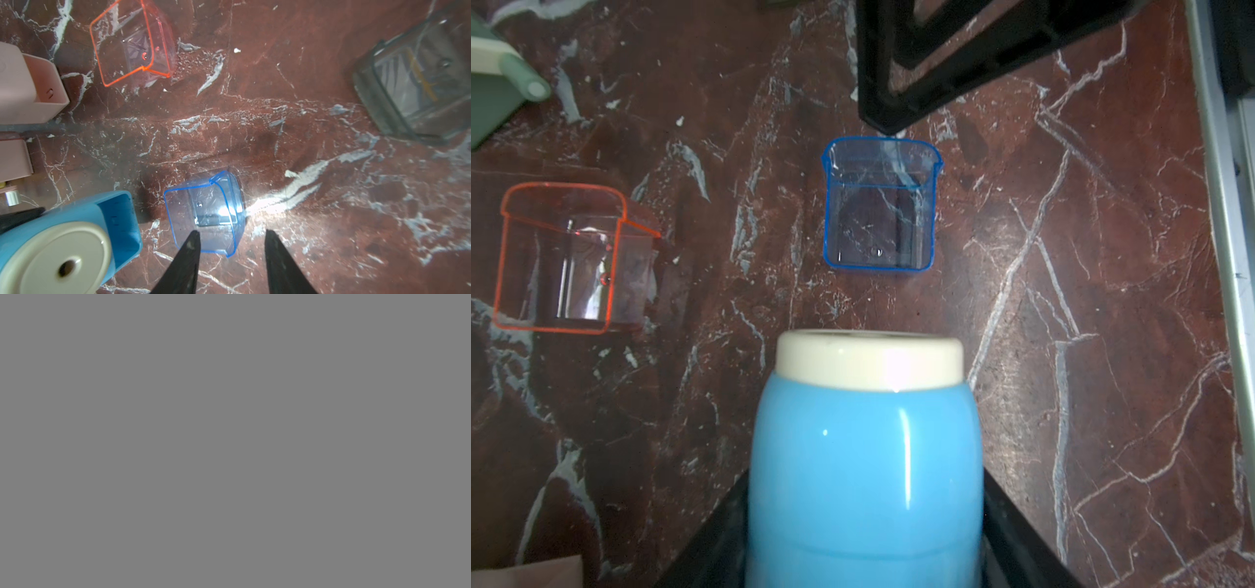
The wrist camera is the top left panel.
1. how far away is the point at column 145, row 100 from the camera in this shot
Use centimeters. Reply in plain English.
From where the picture was taken, the point at column 145, row 100 is about 16.6 centimetres away.
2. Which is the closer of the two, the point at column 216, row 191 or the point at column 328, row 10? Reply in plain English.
Looking at the point at column 216, row 191 and the point at column 328, row 10, the camera sits closer to the point at column 328, row 10.
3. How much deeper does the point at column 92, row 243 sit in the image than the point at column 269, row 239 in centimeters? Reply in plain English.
Subtracting the depth of the point at column 269, row 239 from that of the point at column 92, row 243 gives 2.8 centimetres.
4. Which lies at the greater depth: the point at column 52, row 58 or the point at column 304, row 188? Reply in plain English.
Ranking the point at column 52, row 58 and the point at column 304, row 188 by depth, the farther comes out as the point at column 52, row 58.
